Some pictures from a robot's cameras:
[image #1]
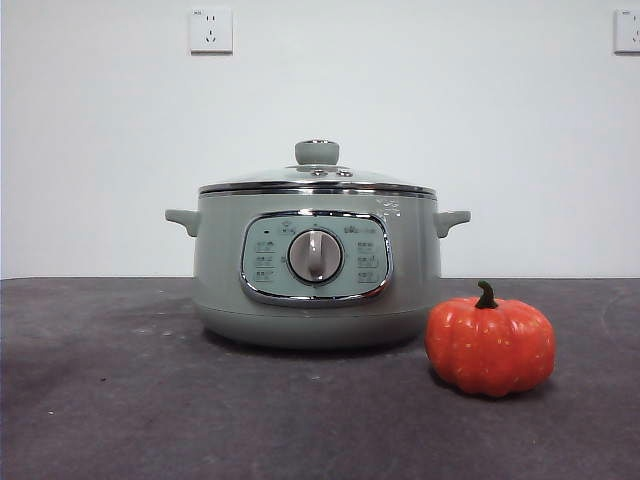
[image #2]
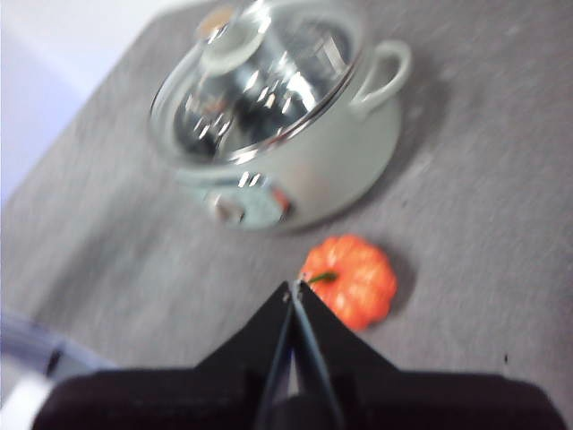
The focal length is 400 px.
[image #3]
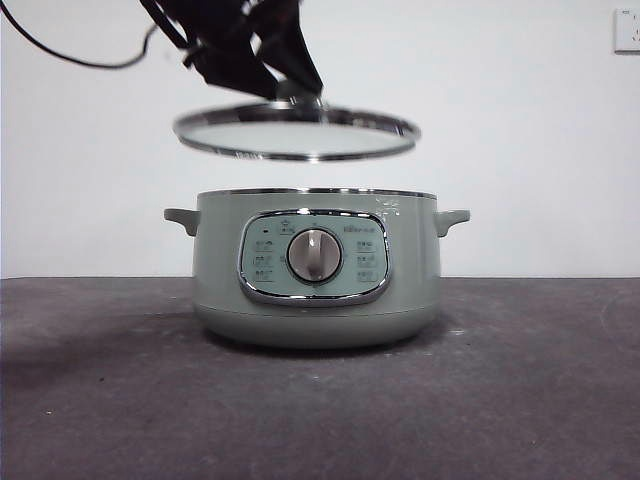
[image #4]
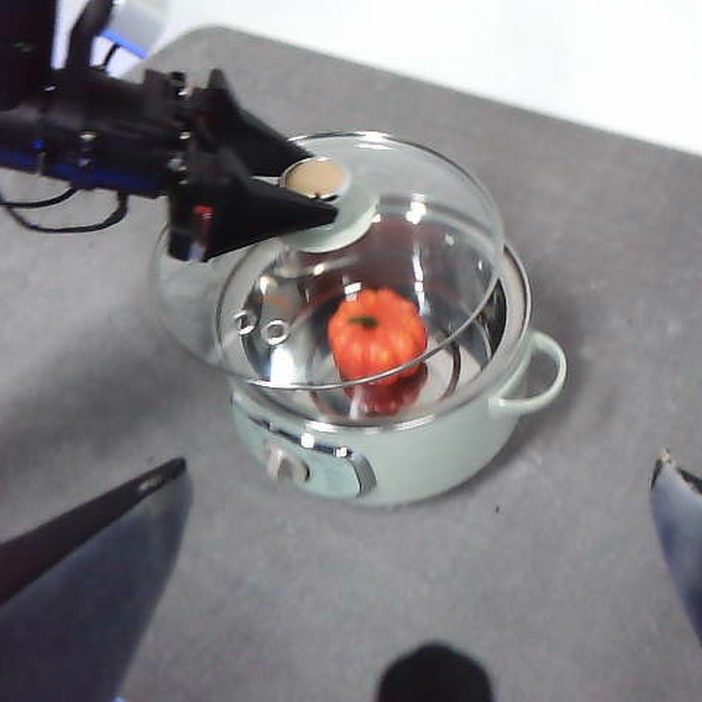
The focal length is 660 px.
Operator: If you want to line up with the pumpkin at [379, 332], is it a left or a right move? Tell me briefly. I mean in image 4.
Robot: I'm going with left.
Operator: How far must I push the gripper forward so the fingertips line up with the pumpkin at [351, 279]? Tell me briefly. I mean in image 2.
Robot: Looks like 17.2 cm.
